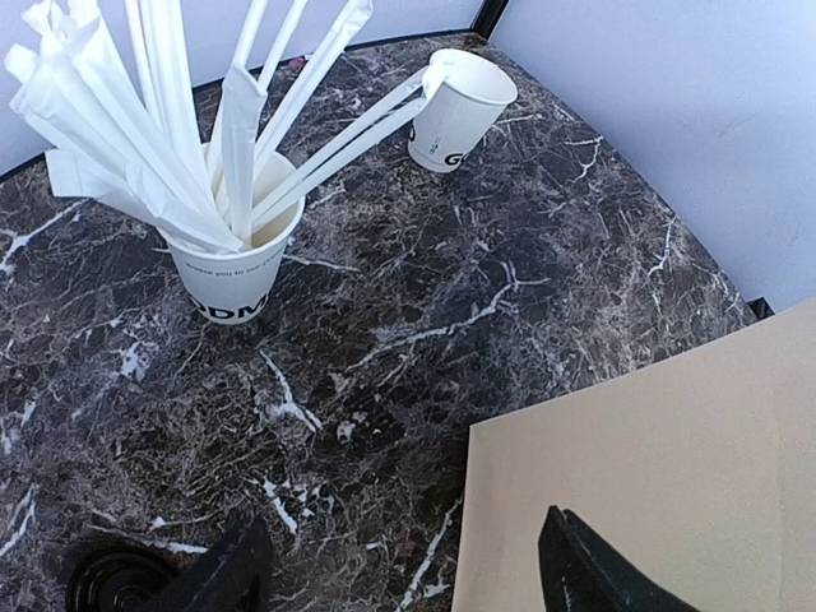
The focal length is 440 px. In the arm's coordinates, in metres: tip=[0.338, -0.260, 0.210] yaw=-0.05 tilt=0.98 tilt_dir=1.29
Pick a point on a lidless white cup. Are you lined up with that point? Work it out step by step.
Lidless white cup: pixel (477, 89)
Going straight down, the gripper lands at: (310, 536)
Offset right in the picture ≈ 0.109 m
Offset up in the picture ≈ 0.369 m
Picture right, in the arm's axes = (cos(yaw), sin(yaw)) = (cos(-0.05), sin(-0.05)) = (0.999, -0.050)
Picture up, in the arm's axes = (-sin(yaw), cos(yaw)) = (0.050, 0.999)
Move = offset right × picture right + offset up × picture up = 0.109 × (0.999, -0.050) + 0.369 × (0.050, 0.999) = (0.127, 0.363) m
Target = tip + move = (0.338, -0.260) + (0.127, 0.363) = (0.465, 0.103) m
Distance to move = √(0.127² + 0.363²) = 0.385 m
Lined up (within 0.02 m)? 0.385 ≥ 0.02, so no
